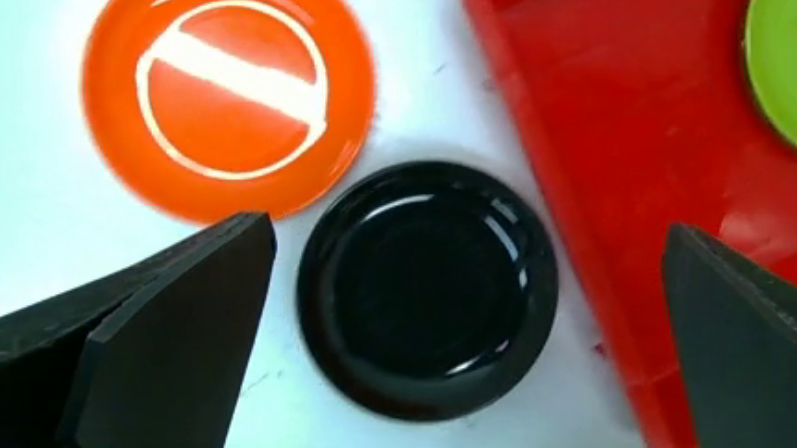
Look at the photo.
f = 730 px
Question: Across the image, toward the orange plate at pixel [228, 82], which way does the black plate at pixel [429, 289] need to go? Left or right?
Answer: left

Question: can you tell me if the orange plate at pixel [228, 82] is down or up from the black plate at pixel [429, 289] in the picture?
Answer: up

